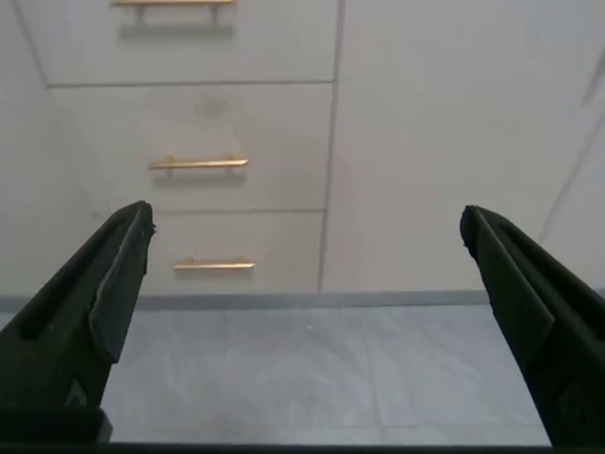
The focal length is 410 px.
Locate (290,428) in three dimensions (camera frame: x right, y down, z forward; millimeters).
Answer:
(-23, 366, 750)

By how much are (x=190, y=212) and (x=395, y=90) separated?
16.38 inches

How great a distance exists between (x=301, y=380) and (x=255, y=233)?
0.302 meters

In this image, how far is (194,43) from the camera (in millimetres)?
563

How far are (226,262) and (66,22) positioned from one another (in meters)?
0.510

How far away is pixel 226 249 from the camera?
0.839 m

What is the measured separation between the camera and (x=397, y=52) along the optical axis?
1.999ft

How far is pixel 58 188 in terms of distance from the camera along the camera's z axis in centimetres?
70.1

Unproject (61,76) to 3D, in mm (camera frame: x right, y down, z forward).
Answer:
(-349, -218, 573)

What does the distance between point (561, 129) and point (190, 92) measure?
62.9 centimetres

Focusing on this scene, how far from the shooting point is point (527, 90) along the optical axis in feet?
2.223

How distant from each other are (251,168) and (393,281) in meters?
0.452

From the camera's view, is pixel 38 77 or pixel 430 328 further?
pixel 430 328

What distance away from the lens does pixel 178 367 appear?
0.824 metres

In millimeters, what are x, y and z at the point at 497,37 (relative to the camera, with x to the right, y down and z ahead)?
(282, -276, 611)

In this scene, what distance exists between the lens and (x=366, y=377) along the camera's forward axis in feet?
2.697

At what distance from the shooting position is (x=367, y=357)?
84.6cm

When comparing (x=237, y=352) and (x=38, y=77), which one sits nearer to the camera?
(x=38, y=77)

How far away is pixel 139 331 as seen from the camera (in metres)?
0.889

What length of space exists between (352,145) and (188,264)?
0.419 m

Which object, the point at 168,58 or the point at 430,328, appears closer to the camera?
the point at 168,58
